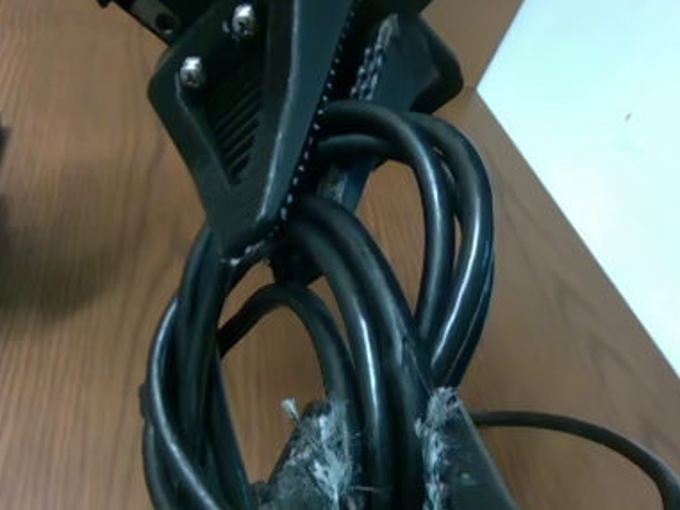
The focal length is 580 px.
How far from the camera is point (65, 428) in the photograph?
406 millimetres

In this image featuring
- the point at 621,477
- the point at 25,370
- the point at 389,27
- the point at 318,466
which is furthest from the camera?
the point at 621,477

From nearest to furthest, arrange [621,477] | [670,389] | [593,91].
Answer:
[621,477] → [670,389] → [593,91]

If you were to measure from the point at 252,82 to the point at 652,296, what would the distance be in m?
0.718

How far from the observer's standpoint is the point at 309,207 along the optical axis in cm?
11.9

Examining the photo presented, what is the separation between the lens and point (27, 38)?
738 millimetres

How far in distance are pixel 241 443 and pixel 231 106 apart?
34.5 cm

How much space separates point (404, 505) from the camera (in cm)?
6.5

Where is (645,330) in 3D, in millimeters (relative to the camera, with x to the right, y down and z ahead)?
(388, 96, 714)

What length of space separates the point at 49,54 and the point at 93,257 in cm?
35.3

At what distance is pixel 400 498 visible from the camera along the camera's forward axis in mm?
66

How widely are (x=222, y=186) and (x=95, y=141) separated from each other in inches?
22.40

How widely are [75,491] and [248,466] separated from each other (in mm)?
114

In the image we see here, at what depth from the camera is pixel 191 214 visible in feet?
1.974

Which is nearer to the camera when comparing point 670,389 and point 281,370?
point 281,370

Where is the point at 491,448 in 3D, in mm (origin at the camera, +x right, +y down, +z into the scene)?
(135, 172, 506)

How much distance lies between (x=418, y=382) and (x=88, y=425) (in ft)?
1.258

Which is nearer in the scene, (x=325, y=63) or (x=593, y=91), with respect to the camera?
(x=325, y=63)

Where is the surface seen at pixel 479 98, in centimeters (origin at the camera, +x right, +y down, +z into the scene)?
(26.2, -29.3, 107.7)

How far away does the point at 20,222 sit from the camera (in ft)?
1.724

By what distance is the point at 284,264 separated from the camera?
0.125m

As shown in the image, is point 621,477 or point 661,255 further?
point 661,255

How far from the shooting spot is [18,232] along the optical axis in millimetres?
515
